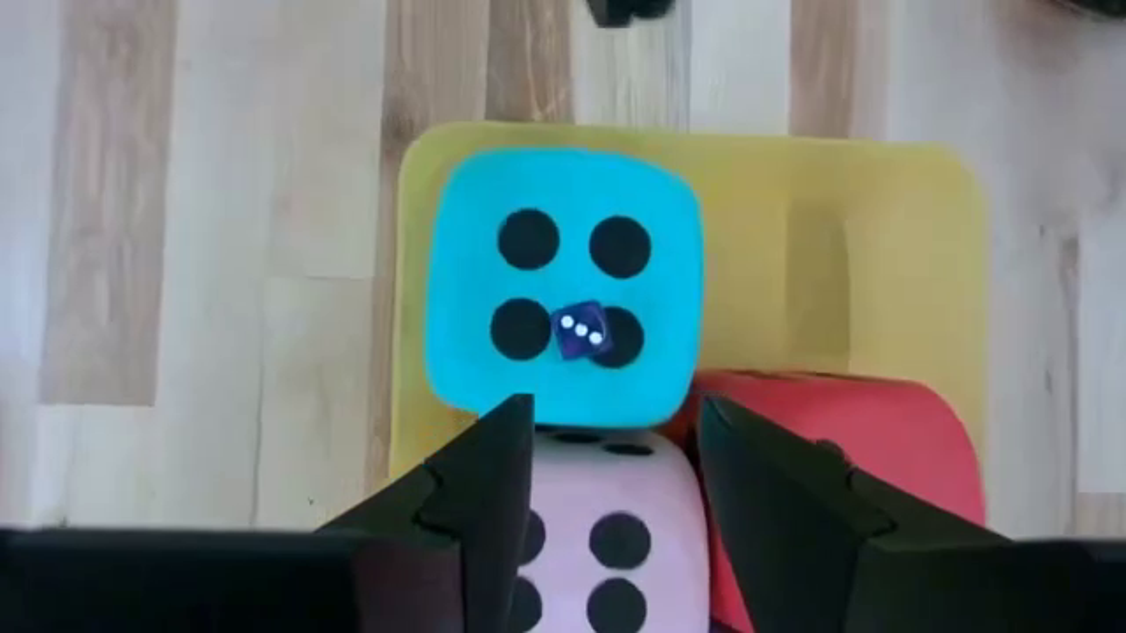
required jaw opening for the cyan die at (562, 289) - 8 cm
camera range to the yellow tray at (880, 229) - 25 cm
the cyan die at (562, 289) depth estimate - 16 cm
